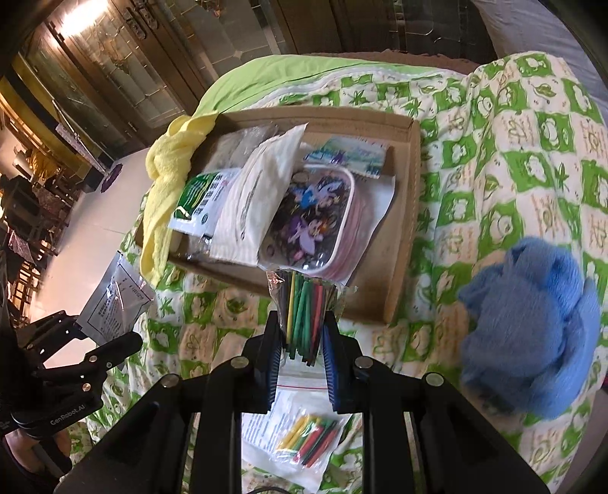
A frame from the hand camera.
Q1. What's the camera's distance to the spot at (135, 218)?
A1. The depth is 1135 mm.

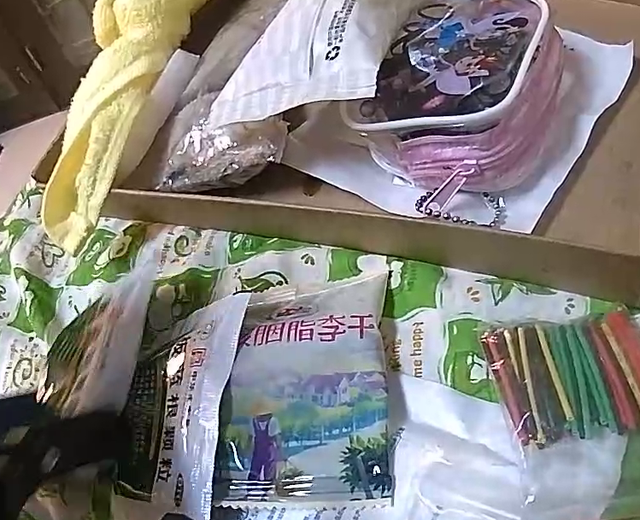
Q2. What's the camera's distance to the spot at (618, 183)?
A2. The depth is 175 mm.

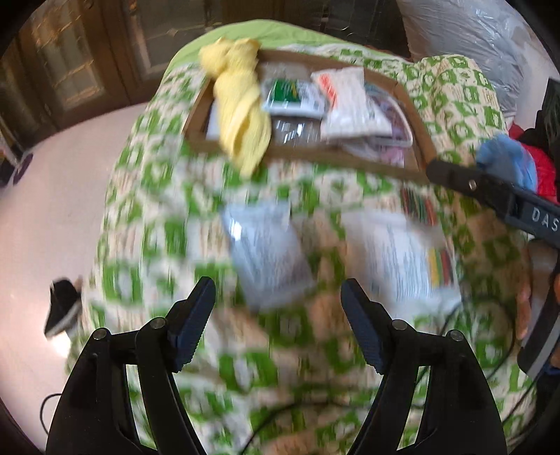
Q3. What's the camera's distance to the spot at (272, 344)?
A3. The depth is 148 mm.

